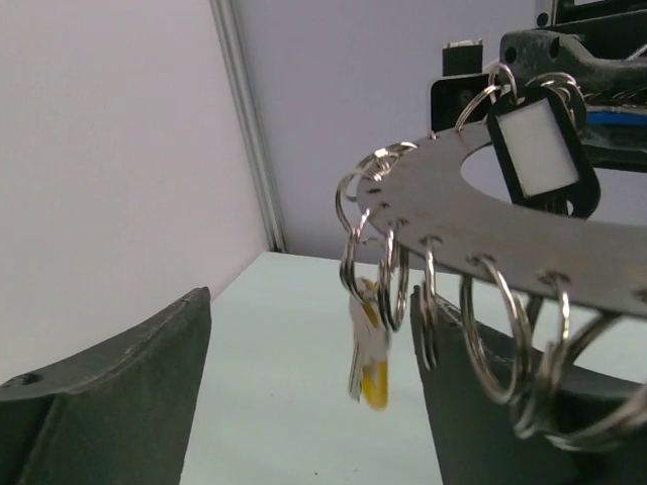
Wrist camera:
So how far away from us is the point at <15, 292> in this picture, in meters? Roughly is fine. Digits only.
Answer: 0.48
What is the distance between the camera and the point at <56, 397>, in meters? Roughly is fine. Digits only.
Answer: 0.06
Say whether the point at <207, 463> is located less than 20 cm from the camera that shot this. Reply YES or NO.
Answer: NO
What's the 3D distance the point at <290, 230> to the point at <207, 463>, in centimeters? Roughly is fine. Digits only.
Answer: 51
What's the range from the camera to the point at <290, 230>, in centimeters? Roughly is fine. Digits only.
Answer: 91
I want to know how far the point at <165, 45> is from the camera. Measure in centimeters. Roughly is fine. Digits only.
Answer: 63
